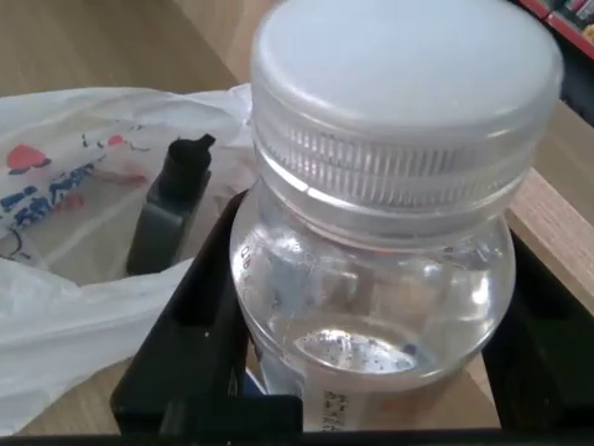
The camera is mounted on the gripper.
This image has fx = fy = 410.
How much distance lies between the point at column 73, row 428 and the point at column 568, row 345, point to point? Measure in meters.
Looks like 0.309 m.
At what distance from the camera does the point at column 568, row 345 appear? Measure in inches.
It's 2.8 in away.
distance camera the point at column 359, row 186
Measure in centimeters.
The depth is 6.1 cm.
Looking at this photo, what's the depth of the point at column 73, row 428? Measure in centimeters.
Maybe 27.7 cm.
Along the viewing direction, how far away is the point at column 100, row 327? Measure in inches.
10.1 in, roughly.
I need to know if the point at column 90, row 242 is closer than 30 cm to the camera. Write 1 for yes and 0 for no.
0
